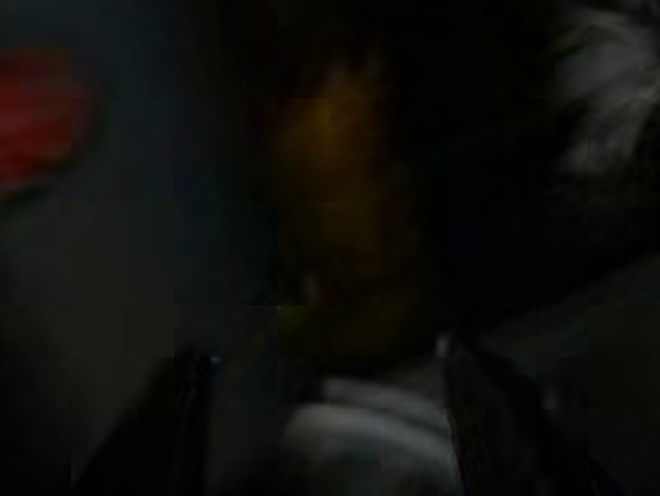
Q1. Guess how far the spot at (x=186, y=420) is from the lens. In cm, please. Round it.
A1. 9 cm

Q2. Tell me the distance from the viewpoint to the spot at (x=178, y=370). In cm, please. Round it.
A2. 10 cm

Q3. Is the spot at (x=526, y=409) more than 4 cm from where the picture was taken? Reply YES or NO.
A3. YES

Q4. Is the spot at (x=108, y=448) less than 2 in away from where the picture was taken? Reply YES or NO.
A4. NO

